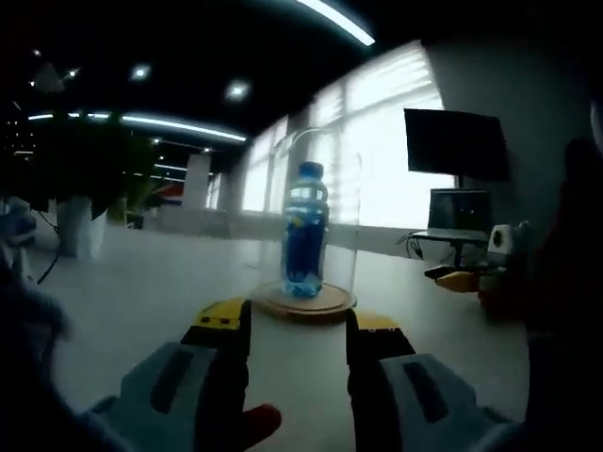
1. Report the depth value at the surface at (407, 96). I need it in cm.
139.8 cm.
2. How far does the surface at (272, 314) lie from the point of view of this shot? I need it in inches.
9.8 in.
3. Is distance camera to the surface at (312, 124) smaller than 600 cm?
Yes.
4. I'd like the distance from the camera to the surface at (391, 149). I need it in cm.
156.6 cm.
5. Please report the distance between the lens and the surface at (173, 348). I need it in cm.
5.2 cm.
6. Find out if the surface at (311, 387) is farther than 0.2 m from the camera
No.
